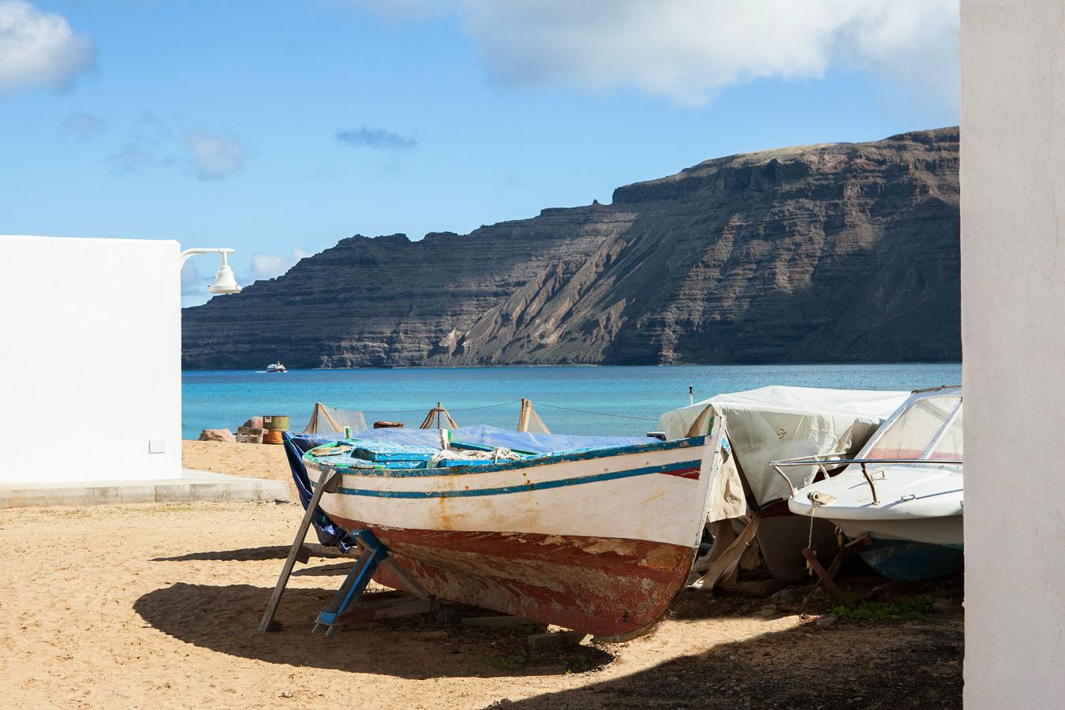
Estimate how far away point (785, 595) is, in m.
9.05
